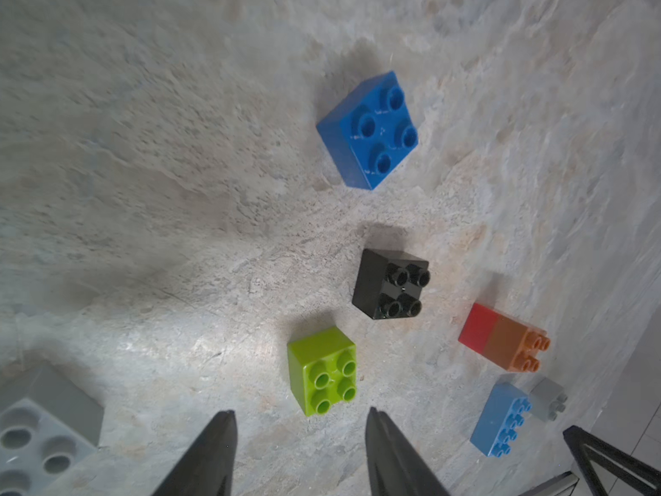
How far is the spot at (197, 133) from me, looking through this camera? Report lengths in cm. Format: JSON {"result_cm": 10.0}
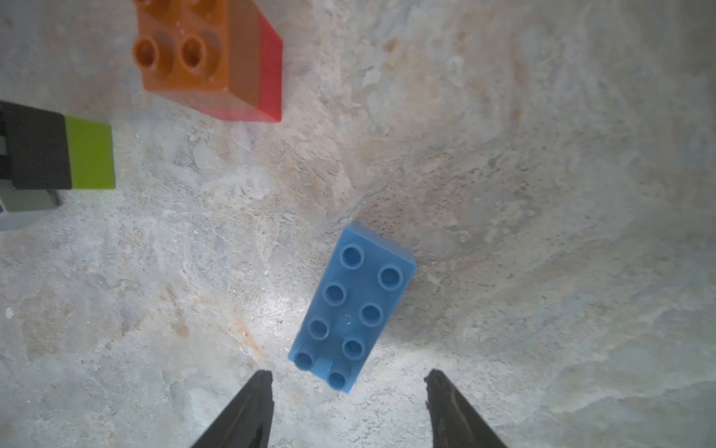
How far is the spot at (47, 131) from me, looking through this camera? Report lengths in cm. Format: JSON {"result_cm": 11.6}
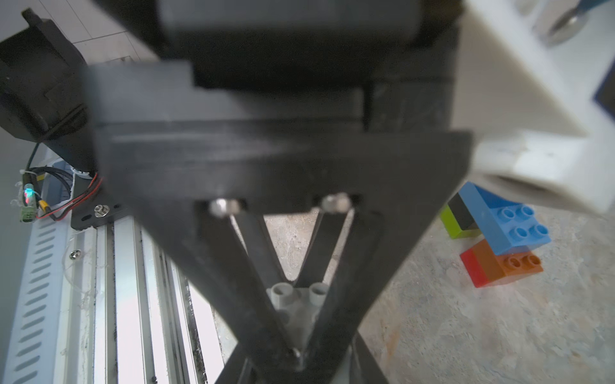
How far is the spot at (514, 232) from me, looking through this camera? Report lengths in cm. Format: JSON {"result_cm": 17.2}
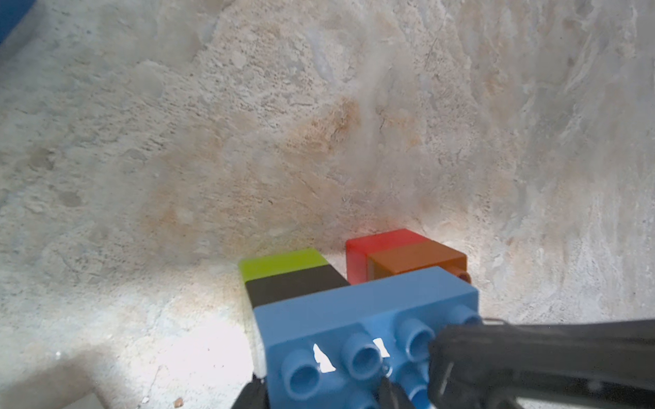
How far is the spot at (327, 104) from me, looking through this camera? Report lengths in cm. Format: JSON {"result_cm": 13.2}
